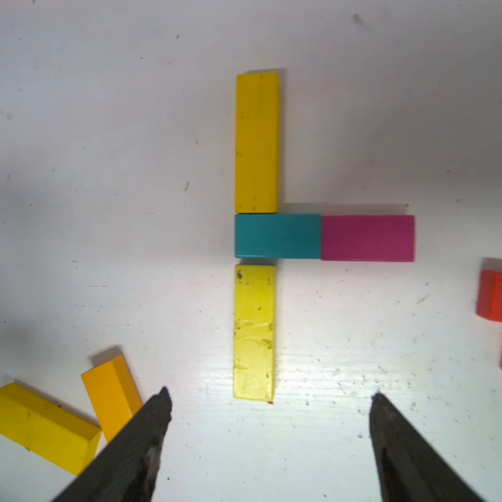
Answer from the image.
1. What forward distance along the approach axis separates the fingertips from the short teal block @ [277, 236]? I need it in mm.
113 millimeters or so.
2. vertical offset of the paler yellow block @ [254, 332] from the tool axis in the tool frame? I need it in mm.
The TCP, moving up or down in the end effector's frame to center on the paler yellow block @ [254, 332], needs to go 49 millimeters down.
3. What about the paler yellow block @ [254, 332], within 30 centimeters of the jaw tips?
Yes.
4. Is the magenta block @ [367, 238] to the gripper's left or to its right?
Easy: right.
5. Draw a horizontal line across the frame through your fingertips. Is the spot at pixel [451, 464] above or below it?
In the frame, the spot at pixel [451, 464] is below the fingertips.
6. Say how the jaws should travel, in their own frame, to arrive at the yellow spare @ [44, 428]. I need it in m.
The hand-frame displacement from the fingertips to the yellow spare @ [44, 428] is 0.172 meters left, 0.128 meters down and 0.075 meters forward.
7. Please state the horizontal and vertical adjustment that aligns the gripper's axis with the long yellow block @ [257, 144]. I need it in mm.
Aligning the claw with the long yellow block @ [257, 144] in the end effector's frame takes 5 millimeters left and 62 millimeters up.
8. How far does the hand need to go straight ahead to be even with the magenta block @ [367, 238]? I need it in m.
Approx. 0.106 meters.
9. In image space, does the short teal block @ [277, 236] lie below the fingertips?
No.
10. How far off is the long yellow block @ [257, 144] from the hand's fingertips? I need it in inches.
My estimate: 6.1 inches.
